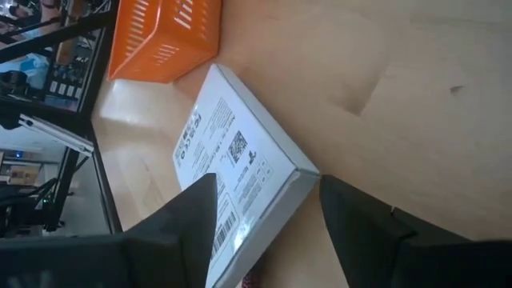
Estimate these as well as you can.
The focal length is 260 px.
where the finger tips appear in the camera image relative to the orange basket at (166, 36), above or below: Below
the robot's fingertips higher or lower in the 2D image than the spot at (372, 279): Higher
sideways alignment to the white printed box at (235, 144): Left: 2.0 centimeters
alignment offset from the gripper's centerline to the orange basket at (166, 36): Left: 7.4 centimeters; up: 6.2 centimeters
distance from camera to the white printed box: 13.2 centimeters
